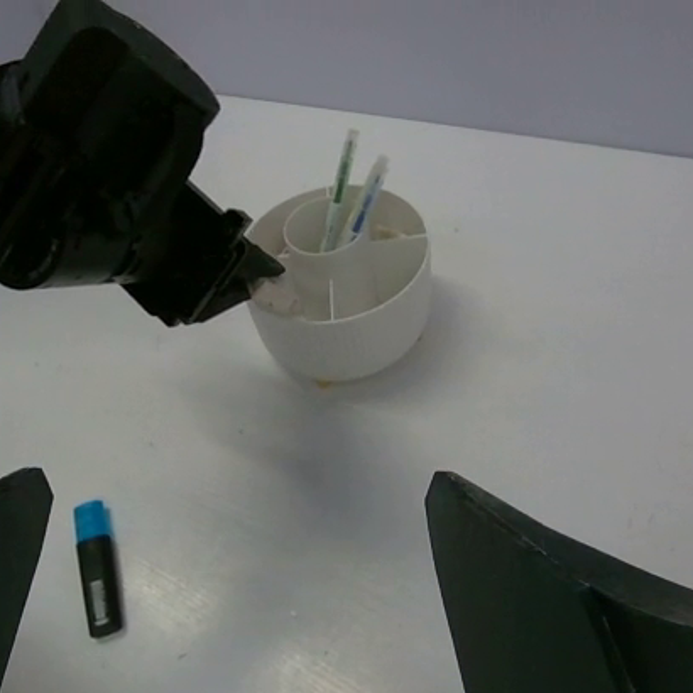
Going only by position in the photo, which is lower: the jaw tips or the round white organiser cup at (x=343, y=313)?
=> The jaw tips are lower in the photo.
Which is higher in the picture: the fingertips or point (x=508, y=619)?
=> The fingertips are higher in the picture.
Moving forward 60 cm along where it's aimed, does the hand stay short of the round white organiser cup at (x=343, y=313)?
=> nope
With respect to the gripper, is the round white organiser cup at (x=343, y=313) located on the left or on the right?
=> Right for the round white organiser cup at (x=343, y=313).
